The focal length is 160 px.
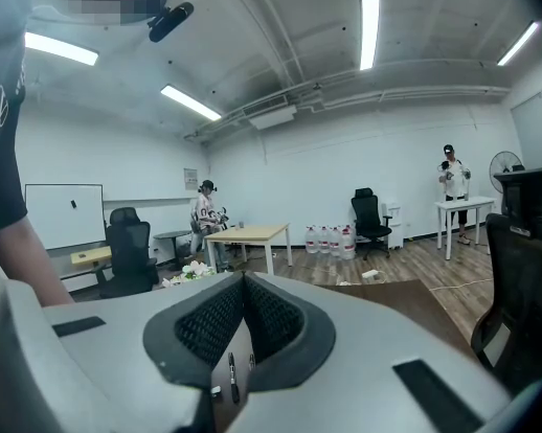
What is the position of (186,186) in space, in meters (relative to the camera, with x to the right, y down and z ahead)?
(-2.102, -0.723, 3.542)

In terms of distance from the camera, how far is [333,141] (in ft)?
10.034

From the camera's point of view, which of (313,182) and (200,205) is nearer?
(200,205)

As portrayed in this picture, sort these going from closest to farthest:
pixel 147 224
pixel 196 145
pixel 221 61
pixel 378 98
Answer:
1. pixel 147 224
2. pixel 221 61
3. pixel 378 98
4. pixel 196 145

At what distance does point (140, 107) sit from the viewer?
198.4 cm

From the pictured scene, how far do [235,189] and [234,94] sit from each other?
2.321 meters

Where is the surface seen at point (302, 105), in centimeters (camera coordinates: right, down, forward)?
(69.5, -214.6, 265.9)

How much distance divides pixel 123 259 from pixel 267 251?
165.7 cm

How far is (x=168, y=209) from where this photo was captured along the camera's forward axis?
122.24 inches

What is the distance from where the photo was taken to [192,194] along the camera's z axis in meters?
3.693

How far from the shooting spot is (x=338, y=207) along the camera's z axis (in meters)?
3.211

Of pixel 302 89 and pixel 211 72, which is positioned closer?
pixel 211 72

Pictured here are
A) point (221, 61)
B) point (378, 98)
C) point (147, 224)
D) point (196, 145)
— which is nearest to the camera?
point (147, 224)

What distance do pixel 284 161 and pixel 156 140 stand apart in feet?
9.747

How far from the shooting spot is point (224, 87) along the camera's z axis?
241.9 cm

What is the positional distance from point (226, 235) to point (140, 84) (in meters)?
2.963

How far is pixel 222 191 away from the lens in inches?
165.17

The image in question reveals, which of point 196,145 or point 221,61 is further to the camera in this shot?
point 196,145

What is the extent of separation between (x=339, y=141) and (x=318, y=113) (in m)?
0.806

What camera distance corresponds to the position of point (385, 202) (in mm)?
2842

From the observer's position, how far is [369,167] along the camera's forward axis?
112.89 inches

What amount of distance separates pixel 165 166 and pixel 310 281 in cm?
361.6

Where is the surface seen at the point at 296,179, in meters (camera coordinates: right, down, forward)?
(0.580, -0.814, 3.457)
